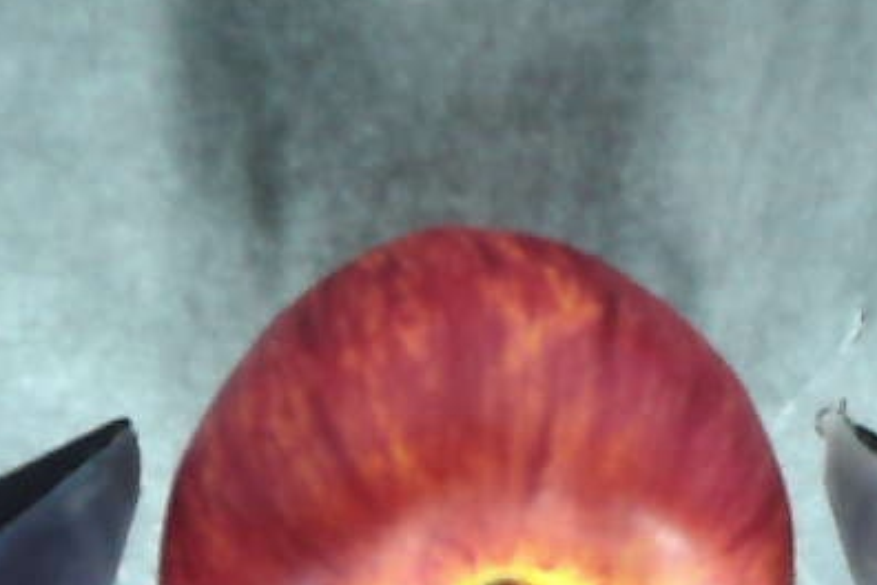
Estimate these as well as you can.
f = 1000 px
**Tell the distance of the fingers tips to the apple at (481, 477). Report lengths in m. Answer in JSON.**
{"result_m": 0.04}

